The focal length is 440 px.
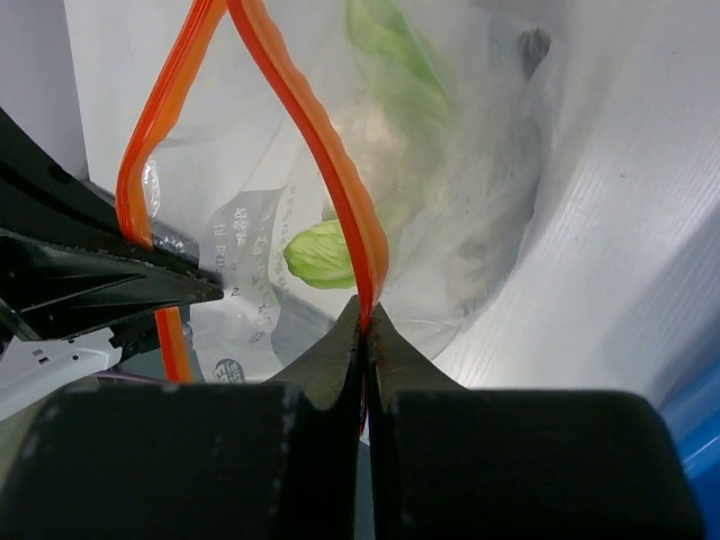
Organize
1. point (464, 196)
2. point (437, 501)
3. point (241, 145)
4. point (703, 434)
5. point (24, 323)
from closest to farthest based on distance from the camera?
point (437, 501), point (24, 323), point (703, 434), point (464, 196), point (241, 145)

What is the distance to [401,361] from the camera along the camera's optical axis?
0.098 meters

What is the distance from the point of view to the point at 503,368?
0.408 metres

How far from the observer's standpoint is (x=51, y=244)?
17.1 cm

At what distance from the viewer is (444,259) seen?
0.363 metres

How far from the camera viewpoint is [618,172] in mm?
311

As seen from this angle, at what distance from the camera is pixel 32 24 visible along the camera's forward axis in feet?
1.939

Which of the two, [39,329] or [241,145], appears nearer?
[39,329]

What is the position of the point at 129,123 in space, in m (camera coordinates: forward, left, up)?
(0.567, 0.292, 0.180)

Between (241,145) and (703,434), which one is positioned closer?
(703,434)

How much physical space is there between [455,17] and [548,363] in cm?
29.3

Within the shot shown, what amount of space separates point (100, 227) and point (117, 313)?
0.154 feet

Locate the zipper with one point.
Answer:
[339, 191]

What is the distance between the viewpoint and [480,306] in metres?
0.385

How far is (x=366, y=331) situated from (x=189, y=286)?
120 millimetres

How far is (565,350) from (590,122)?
0.621 feet

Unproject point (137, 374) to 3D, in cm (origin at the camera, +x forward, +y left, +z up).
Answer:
(50.5, 25.3, -13.1)

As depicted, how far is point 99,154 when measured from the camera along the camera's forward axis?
62.8 centimetres
